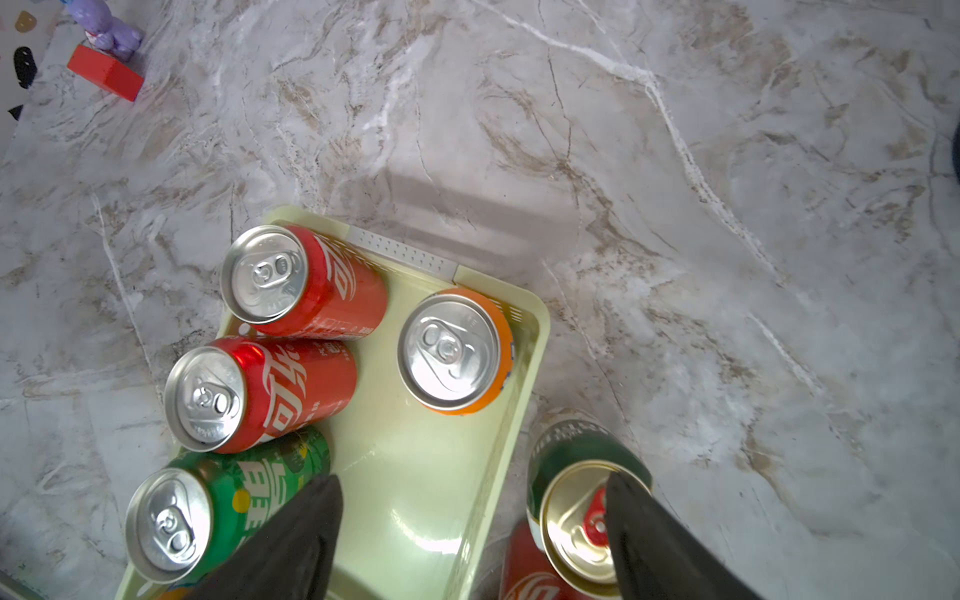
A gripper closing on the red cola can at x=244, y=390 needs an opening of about 6.2 cm.
